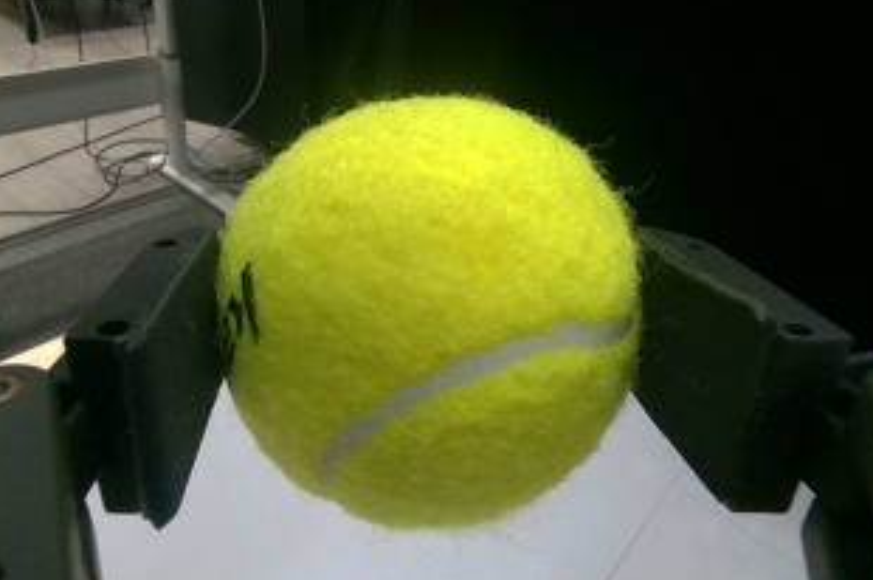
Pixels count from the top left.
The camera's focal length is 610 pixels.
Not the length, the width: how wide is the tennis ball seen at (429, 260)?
64 millimetres.
